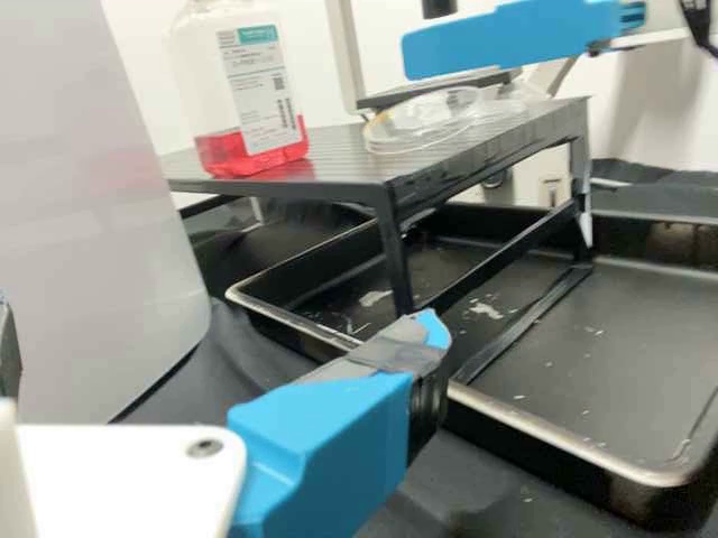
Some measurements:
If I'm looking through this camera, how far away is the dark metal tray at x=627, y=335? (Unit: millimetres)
347 mm
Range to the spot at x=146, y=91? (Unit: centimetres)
104.1 cm
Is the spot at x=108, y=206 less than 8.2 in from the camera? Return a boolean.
false
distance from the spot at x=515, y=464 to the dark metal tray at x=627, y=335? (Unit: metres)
0.148 m
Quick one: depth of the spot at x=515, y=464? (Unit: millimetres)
258 mm
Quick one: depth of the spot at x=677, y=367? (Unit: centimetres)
31.0 cm
